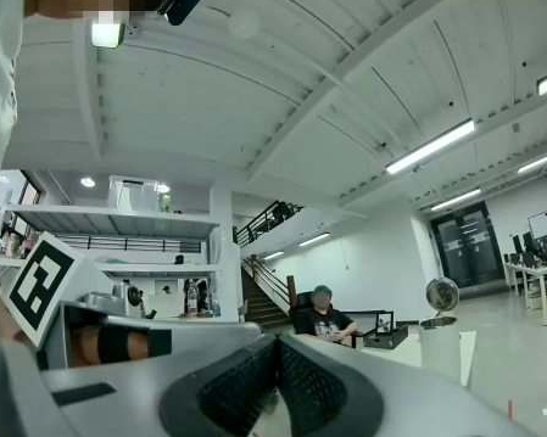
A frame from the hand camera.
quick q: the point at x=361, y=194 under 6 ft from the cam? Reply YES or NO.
NO
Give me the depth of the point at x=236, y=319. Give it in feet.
I'd say 5.7 ft.
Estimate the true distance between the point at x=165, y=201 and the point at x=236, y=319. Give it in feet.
Around 4.4 ft.
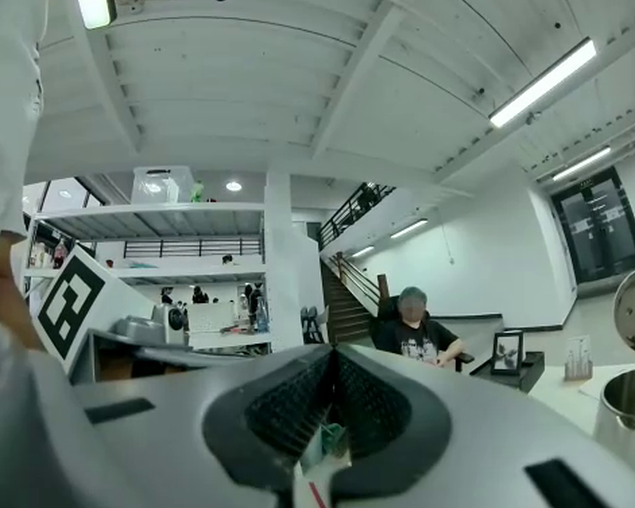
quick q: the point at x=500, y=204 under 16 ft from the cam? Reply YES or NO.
YES
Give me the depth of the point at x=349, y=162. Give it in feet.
I'd say 7.8 ft.
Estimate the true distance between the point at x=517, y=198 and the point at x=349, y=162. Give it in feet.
Around 9.7 ft.
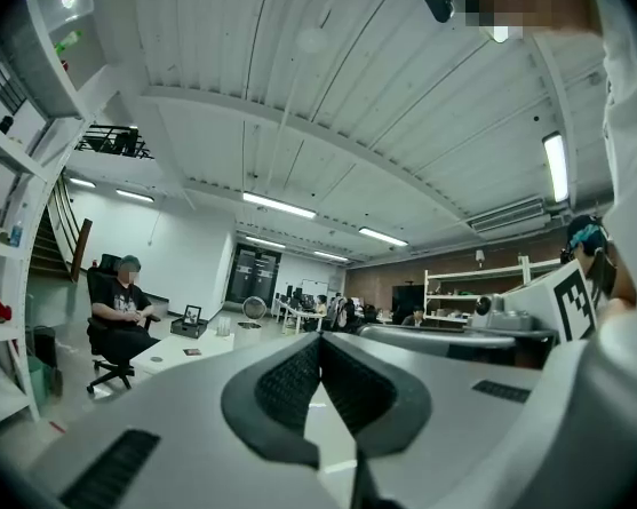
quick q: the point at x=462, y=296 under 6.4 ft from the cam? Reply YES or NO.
NO
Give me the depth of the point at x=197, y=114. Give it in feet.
I'd say 4.8 ft.
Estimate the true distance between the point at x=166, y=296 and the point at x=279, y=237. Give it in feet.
Around 11.4 ft.
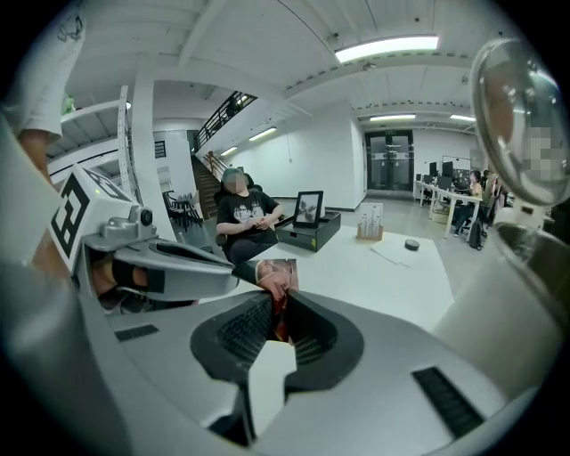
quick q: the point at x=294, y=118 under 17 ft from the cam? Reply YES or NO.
YES
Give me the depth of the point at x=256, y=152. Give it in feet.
I'd say 15.5 ft.
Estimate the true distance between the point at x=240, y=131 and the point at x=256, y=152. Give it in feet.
Around 3.3 ft.
